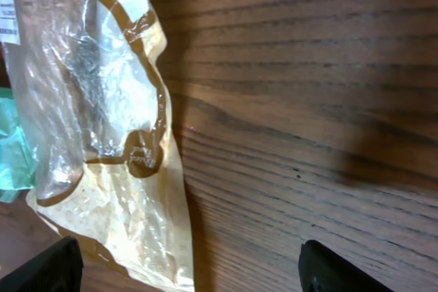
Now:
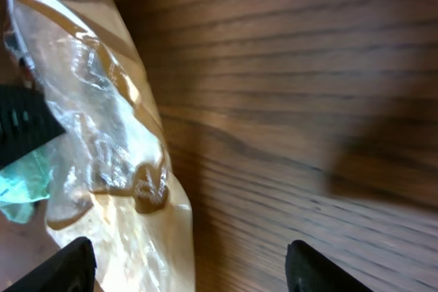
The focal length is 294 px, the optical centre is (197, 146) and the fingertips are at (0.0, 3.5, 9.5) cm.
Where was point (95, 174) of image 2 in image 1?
[86, 145]
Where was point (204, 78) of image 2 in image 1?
[187, 50]
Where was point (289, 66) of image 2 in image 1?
[271, 35]
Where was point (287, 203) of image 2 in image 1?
[270, 172]
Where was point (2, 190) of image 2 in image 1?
out of view
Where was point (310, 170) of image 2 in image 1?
[293, 139]
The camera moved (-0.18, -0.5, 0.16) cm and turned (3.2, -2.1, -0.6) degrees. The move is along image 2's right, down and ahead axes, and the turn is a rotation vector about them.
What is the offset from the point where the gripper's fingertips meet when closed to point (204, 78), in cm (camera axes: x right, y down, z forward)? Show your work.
In image 1: (187, 50)
Lens distortion: small, but the parallax is too slight for a reliable depth
Estimated depth ≈ 12.1 cm
Right of the camera = (x - centre x) * depth / focal length = (204 - 197) * 12.1 / 294 = 0.3 cm
Down from the camera = (y - centre y) * depth / focal length = (78 - 146) * 12.1 / 294 = -2.8 cm
Offset = (right, down, depth) - fingertips = (0.3, -2.8, 12.1) - (0.0, 3.5, 9.5) = (0.3, -6.3, 2.6) cm
Between the fingers? no
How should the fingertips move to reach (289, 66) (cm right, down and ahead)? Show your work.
In image 1: (271, 35)
Lens distortion: small
Without the rotation = (271, 35) rotated by (-3.2, 2.1, 0.6) degrees = (282, 53)
Parallax in y = 53 - 66 = -13 px
Pixels from centre = 53 - 146 = -93 px
Depth = (focal length * move down - pixels from centre * move ahead) / parallax = (294 * (-0.5) - (-93) * 0.16) / (-13) = (-147 - (-14.88)) / (-13) = -132.12 / (-13) = 10.2 cm
Right of the camera = (x - centre x) * depth / focal length = (289 - 197) * 10.2 / 294 = 3.2 cm
Down from the camera = (y - centre y) * depth / focal length = (66 - 146) * 10.2 / 294 = -2.8 cm
Offset = (right, down, depth) - fingertips = (3.2, -2.8, 10.2) - (0.0, 3.5, 9.5) = (3.2, -6.3, 0.7) cm
Between the fingers? no
